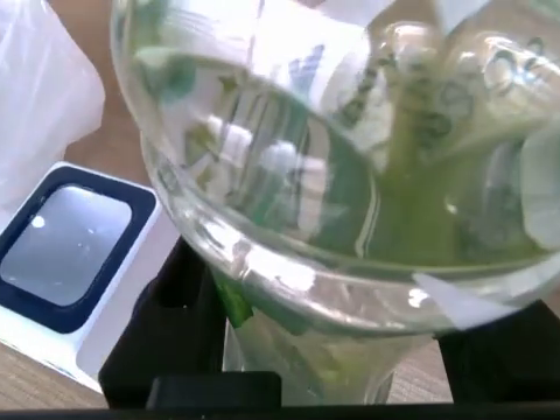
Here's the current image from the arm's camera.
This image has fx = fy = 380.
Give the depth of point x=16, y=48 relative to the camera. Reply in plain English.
The distance between the lens and point x=16, y=48 is 28.7 cm.

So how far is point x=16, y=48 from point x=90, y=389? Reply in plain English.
distance from point x=16, y=48 to point x=90, y=389 is roughly 25.3 cm

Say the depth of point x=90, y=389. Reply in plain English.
Point x=90, y=389 lies at roughly 22.0 cm from the camera.

